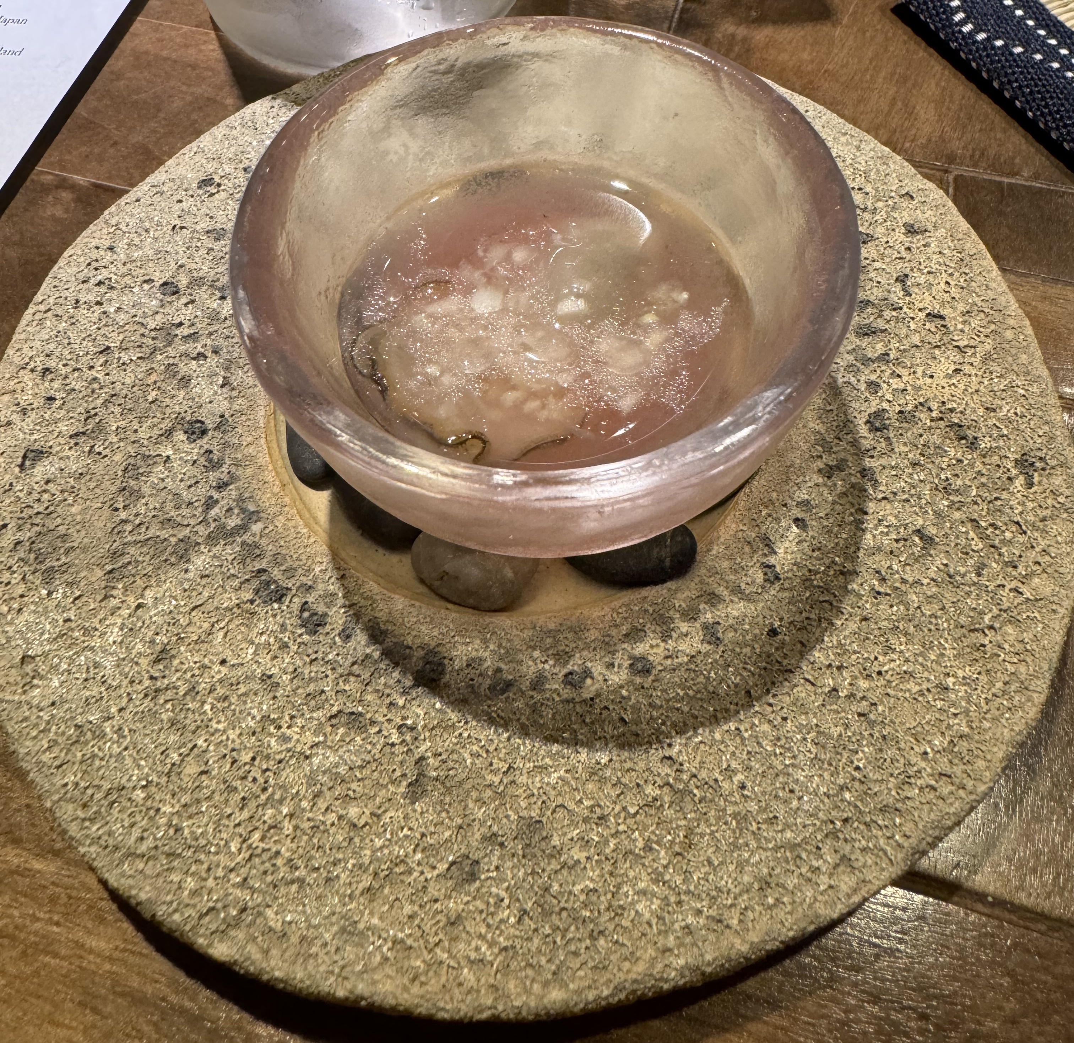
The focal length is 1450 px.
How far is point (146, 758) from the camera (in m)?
0.275
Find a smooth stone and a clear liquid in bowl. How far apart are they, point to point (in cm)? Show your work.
Smooth stone: at (642, 560), depth ≈ 29.9 cm
Clear liquid in bowl: at (544, 321), depth ≈ 30.8 cm
Difference in the image plane ≈ 5.4 cm
Depth difference = 30.8 - 29.9 = 0.9 cm
Distance = √(difference in the image plane² + depth difference²) = √(5.4² + 0.9²) = 5.5 cm
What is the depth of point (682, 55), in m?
0.318
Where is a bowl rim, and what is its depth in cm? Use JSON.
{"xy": [542, 485], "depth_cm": 25.0}
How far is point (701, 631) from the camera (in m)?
0.292
